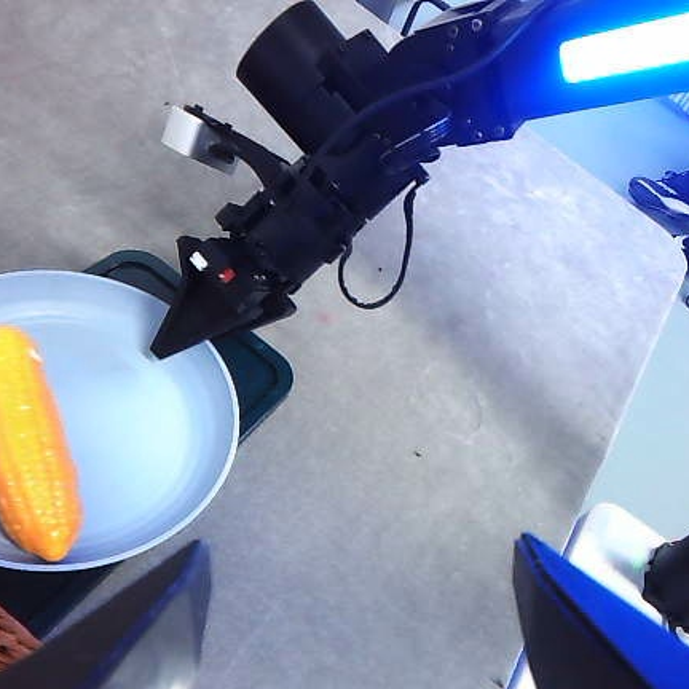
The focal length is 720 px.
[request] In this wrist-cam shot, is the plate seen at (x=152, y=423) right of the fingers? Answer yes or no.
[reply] No.
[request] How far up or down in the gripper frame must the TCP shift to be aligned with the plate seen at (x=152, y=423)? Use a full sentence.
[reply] The TCP, moving up or down in the gripper frame to center on the plate seen at (x=152, y=423), needs to go 118 mm down.
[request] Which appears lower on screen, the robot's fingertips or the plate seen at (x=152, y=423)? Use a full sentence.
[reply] In the 2D image, the robot's fingertips appear lower than the plate seen at (x=152, y=423).
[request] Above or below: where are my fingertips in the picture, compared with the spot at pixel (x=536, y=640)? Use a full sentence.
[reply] The fingertips appear above the spot at pixel (x=536, y=640) in the picture.
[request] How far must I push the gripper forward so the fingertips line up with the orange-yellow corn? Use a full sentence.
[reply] Ignoring sideways offset, the orange-yellow corn is ahead of the fingertips along the approach axis by 261 mm.
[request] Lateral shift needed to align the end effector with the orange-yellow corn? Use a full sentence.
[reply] The arm's lateral step to align the jaws with the orange-yellow corn is 194 mm left.
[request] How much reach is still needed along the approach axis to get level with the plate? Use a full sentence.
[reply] The forward distance from the fingertips along the gripper's axis to the plate is 328 mm.
